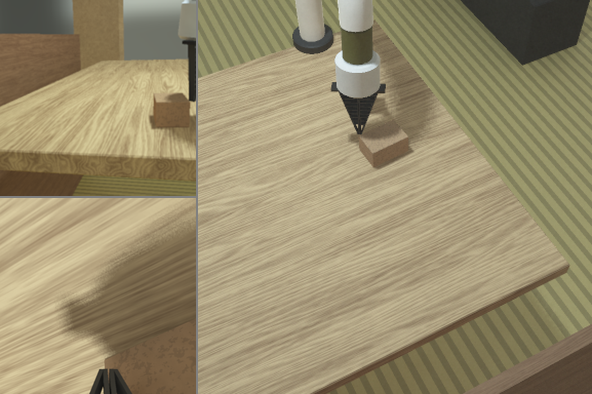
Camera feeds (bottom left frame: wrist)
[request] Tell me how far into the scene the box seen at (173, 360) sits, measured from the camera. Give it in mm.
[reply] 107 millimeters
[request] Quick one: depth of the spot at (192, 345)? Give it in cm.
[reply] 10.7 centimeters
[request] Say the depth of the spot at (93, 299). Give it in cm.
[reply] 11.3 centimeters
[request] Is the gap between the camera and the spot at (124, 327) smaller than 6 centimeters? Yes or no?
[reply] No
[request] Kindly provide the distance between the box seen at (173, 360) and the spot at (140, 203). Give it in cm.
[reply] 7.2 centimeters
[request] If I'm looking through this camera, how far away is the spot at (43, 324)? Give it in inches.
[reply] 4.8 inches
